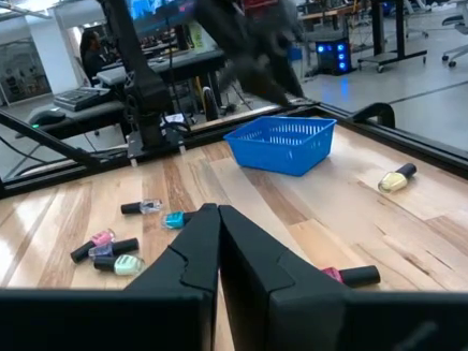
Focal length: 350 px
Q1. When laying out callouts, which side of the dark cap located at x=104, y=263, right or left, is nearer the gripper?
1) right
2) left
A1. 1) right

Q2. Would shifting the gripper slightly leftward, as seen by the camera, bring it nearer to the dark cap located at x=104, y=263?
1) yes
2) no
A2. 1) yes

